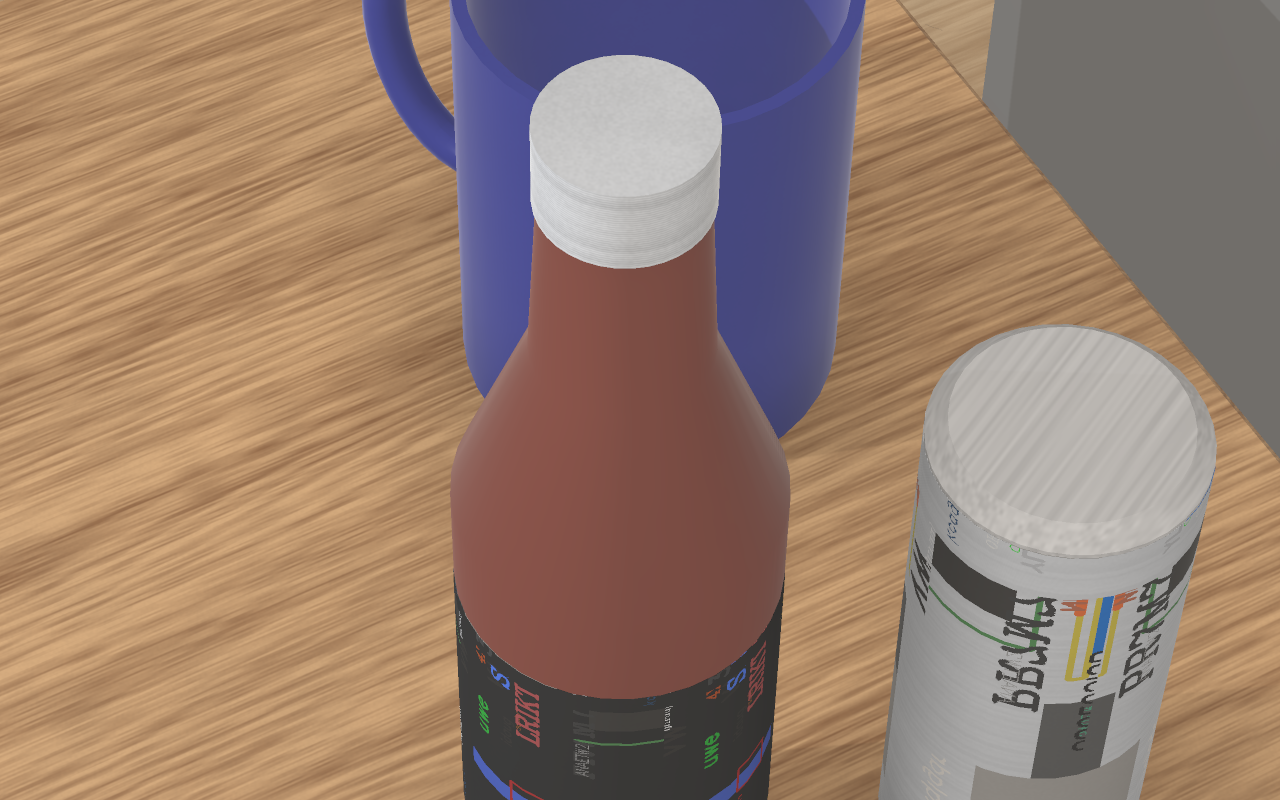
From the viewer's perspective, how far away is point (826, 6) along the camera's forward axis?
770 millimetres

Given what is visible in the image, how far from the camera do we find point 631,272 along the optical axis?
22.14 inches

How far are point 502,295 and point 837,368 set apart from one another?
90 mm

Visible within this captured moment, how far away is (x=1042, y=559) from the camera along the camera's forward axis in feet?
2.08

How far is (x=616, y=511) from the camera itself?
59.9 centimetres

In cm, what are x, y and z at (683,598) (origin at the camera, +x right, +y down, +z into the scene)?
(0.7, 3.4, 61.0)

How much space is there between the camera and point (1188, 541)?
2.120 ft

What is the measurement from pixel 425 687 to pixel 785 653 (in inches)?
3.08

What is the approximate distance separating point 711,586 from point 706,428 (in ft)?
0.10

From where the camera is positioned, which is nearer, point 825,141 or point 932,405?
point 932,405

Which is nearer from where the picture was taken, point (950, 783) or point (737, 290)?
point (950, 783)

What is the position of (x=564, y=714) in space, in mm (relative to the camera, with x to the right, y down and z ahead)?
(-13, 56, 635)

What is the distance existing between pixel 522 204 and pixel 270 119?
0.468 ft

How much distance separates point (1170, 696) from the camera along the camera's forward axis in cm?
76.9

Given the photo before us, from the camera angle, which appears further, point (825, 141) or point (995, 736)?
point (825, 141)

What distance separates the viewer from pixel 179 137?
866mm

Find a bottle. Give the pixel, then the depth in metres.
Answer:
(620, 478), 0.595 metres

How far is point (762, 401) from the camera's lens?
794 millimetres
